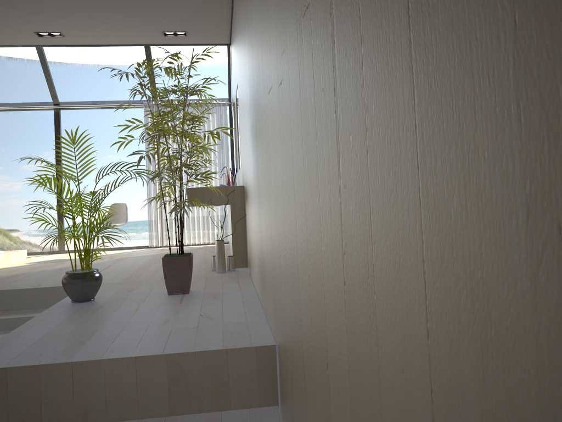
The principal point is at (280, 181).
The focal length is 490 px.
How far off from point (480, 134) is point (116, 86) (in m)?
17.9

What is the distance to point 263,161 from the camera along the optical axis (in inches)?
96.6

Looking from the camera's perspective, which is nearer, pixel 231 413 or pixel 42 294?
pixel 231 413

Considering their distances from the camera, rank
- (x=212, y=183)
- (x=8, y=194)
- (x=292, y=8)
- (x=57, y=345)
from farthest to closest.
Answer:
(x=8, y=194)
(x=212, y=183)
(x=57, y=345)
(x=292, y=8)

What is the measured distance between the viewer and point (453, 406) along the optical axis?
1.56 feet

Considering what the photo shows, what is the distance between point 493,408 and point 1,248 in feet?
56.6

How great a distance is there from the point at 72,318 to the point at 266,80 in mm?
1817

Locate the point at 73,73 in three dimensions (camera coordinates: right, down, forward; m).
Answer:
(-7.05, -3.68, 16.49)

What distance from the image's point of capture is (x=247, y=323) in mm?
2526

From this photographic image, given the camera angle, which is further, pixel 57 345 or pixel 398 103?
pixel 57 345

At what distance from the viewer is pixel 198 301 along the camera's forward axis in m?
3.14

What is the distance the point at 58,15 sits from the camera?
5344mm

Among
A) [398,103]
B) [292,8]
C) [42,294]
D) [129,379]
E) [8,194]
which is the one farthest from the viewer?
[8,194]

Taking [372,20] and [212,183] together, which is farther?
[212,183]

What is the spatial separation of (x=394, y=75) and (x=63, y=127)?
1744 cm

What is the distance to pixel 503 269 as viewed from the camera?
0.38 m

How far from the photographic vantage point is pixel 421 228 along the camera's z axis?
0.54 meters

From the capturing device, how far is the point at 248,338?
2256 mm

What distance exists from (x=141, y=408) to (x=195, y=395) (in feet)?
0.74

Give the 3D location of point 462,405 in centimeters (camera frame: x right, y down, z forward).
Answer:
(17, 21, 46)

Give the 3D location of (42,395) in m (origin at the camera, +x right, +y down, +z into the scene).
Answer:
(-0.99, 0.89, 2.01)

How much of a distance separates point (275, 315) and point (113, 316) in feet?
3.88

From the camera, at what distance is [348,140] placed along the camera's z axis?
0.82 m
